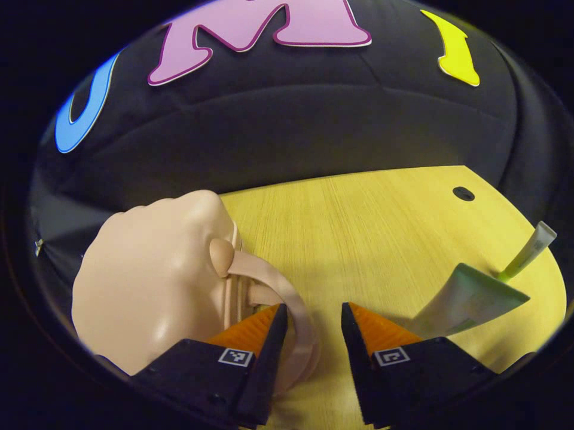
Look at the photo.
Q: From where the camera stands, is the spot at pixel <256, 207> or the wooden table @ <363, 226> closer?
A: The wooden table @ <363, 226>
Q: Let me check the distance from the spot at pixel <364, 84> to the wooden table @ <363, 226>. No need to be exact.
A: 279mm
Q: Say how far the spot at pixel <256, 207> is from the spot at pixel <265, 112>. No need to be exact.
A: 199mm
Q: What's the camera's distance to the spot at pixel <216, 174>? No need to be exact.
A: 359mm
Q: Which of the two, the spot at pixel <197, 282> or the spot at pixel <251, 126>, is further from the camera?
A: The spot at pixel <251, 126>
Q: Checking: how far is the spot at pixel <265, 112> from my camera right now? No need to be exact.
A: 285mm
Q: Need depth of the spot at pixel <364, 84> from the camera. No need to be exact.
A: 233mm
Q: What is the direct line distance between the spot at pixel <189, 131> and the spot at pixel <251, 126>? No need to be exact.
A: 123mm
